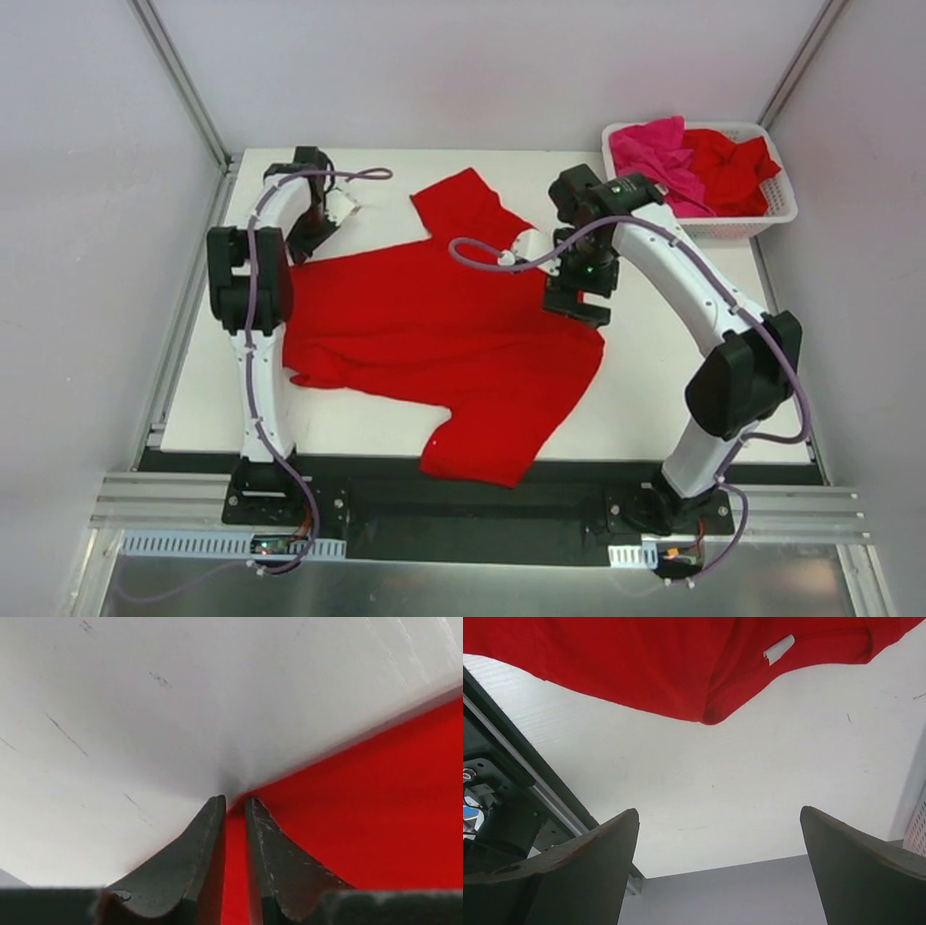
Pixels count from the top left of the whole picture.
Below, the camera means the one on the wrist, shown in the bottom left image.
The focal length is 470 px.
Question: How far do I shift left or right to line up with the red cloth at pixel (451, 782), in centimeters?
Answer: 5.7 cm to the right

